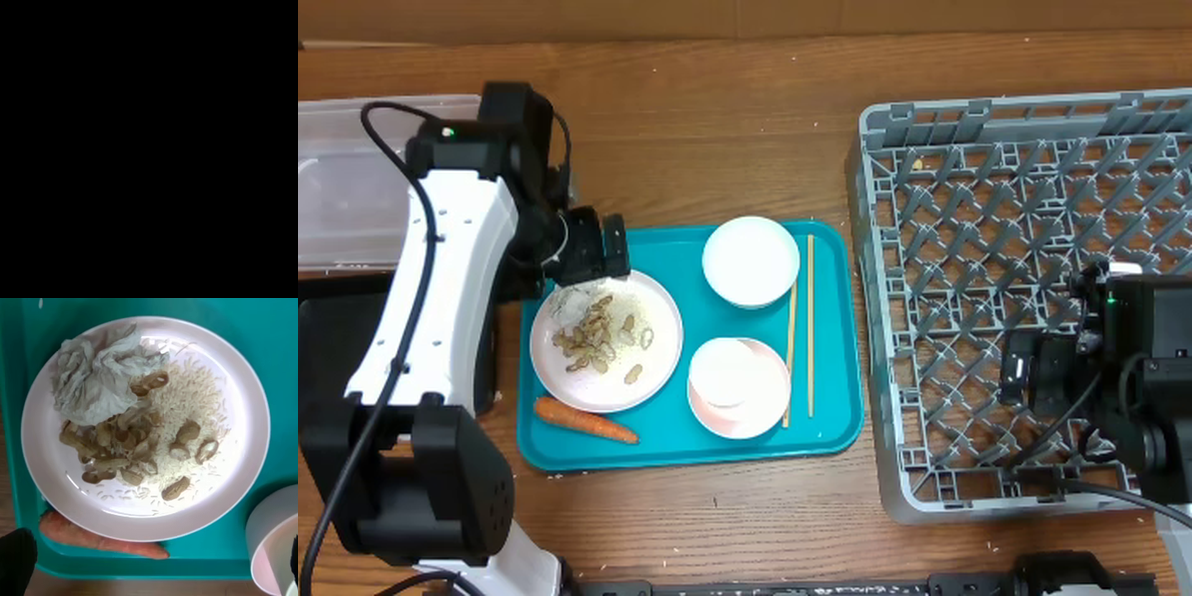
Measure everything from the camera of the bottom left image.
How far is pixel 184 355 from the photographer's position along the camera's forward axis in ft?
0.603

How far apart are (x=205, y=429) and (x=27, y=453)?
5.27 inches

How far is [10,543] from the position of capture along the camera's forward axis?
0.083 metres

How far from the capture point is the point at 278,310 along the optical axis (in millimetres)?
184

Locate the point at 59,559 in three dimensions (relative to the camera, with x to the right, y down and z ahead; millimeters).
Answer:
(-89, 112, 274)

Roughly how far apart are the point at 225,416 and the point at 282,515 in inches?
3.87

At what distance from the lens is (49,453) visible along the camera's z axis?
0.213 m

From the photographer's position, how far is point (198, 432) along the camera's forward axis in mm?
196

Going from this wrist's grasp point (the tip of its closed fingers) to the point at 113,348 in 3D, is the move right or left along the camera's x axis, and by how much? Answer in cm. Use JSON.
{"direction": "left", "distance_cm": 2.5}

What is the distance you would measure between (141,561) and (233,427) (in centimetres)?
17.3

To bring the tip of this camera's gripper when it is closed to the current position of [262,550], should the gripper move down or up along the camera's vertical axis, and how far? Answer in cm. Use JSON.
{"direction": "down", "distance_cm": 5.6}

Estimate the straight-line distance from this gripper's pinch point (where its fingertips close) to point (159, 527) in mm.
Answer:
160

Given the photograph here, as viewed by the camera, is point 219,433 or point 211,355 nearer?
point 211,355

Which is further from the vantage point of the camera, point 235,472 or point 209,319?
point 235,472

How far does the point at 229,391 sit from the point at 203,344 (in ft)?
0.133

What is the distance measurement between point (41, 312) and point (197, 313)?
0.340 ft

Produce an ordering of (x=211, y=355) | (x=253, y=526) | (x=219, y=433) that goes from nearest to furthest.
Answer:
(x=211, y=355) → (x=219, y=433) → (x=253, y=526)

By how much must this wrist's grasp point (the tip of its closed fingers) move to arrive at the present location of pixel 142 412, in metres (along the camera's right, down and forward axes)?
(-0.009, -0.058, 0.097)

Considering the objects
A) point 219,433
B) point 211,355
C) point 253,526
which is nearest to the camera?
point 211,355

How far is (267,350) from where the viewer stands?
0.197 meters

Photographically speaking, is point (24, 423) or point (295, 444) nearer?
point (24, 423)

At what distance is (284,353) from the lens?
19.8 cm

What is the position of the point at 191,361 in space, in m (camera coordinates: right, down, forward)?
(0.030, -0.060, 0.186)

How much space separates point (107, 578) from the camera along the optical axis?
0.912 ft

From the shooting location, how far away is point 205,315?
0.184 metres

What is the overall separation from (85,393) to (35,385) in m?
0.038

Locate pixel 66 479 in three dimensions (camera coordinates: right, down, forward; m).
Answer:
(-0.067, 0.026, 0.225)
